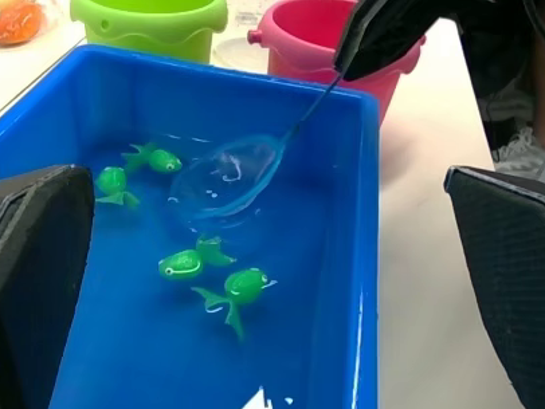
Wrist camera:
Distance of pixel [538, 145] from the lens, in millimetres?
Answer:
1556 millimetres
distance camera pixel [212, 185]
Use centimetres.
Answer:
32.3 centimetres
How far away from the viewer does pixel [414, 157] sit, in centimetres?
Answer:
41.4 centimetres
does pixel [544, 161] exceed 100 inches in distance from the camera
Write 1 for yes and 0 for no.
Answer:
0
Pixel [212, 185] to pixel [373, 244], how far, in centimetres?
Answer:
13.5 centimetres
